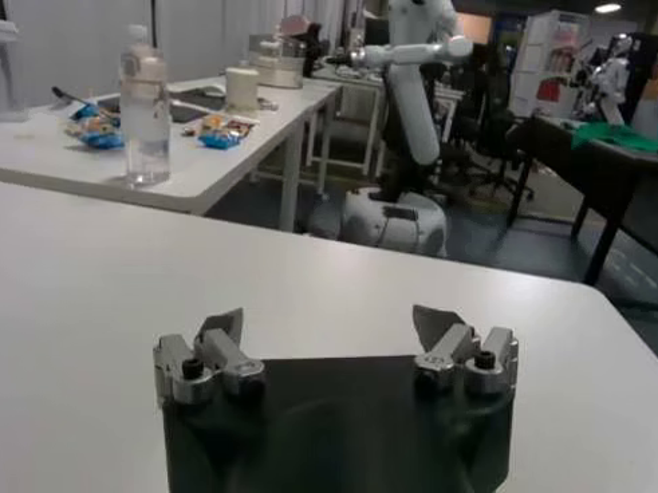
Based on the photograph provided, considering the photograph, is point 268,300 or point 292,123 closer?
point 268,300

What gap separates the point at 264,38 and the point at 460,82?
2527 mm

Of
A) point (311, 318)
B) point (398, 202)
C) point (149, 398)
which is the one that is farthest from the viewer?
point (398, 202)

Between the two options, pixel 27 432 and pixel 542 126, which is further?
pixel 542 126

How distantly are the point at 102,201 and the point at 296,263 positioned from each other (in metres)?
0.310

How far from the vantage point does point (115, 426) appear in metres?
0.304

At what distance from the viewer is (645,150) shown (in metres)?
2.021

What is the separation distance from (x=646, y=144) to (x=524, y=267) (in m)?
0.862

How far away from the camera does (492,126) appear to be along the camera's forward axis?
3.439 m

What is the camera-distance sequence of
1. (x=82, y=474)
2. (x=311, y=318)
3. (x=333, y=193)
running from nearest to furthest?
(x=82, y=474), (x=311, y=318), (x=333, y=193)

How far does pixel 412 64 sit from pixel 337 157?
7.562 feet

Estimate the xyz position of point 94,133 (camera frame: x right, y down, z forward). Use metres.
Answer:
(-0.464, -0.224, 0.888)

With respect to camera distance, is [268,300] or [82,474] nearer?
[82,474]

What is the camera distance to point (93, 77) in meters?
2.385

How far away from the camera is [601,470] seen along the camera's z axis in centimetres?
31.8

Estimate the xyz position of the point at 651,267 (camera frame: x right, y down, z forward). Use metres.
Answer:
(2.006, 0.129, 2.683)

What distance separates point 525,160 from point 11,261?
2.969 meters

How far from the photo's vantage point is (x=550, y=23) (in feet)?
13.865

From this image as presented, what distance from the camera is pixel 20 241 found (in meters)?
0.512

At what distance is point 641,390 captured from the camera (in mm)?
406

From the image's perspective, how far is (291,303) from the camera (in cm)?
46.2

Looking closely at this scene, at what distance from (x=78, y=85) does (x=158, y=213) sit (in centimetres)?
210.6

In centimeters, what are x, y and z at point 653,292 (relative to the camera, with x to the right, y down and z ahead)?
(179.0, 25.5, 238.3)
